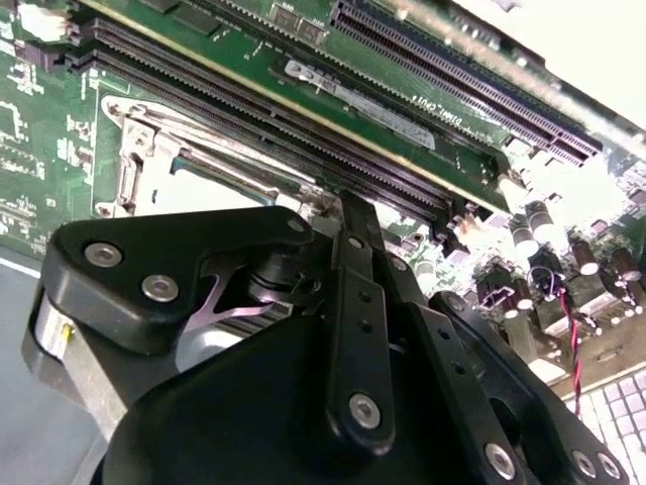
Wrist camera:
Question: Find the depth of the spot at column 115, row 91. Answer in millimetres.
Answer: 142 millimeters.

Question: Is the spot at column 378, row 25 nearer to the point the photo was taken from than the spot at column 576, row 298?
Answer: Yes.

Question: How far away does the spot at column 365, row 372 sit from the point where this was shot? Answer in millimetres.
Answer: 72 millimeters.

